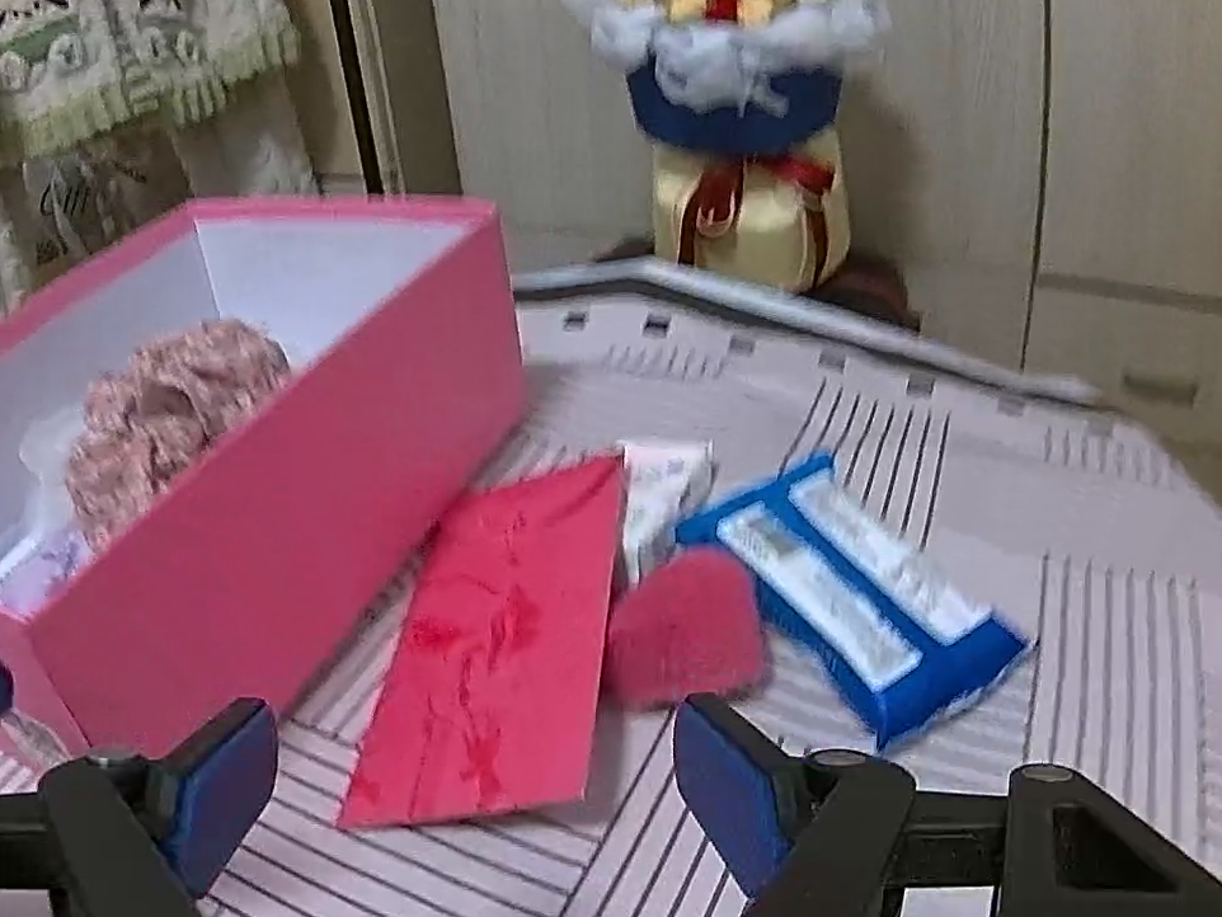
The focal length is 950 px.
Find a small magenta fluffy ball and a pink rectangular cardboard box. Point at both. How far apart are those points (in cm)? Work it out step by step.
Small magenta fluffy ball: at (685, 625), depth ≈ 31.1 cm
Pink rectangular cardboard box: at (272, 511), depth ≈ 31.5 cm
Difference in the image plane ≈ 14.4 cm
Depth difference = 31.5 − 31.1 = 0.4 cm
Straight-line distance = √(difference in the image plane² + depth difference²) = √(14.4² + 0.4²) = 14.4 cm
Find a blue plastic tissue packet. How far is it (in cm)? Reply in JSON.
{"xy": [850, 593], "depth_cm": 32.0}
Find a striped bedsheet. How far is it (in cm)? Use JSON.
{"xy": [729, 435], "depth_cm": 44.8}
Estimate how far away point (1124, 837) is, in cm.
7.1
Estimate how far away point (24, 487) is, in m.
0.45
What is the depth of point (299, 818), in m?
0.30
